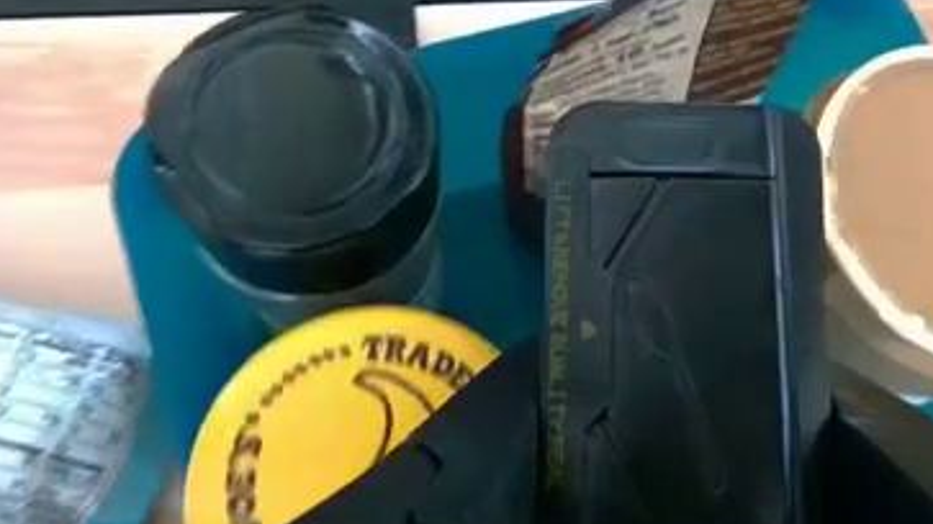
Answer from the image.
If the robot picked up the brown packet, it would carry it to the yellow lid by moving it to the left in the frame.
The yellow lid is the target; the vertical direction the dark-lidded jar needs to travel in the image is down.
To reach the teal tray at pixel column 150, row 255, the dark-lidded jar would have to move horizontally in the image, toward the left.
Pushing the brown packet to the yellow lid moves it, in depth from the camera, closer
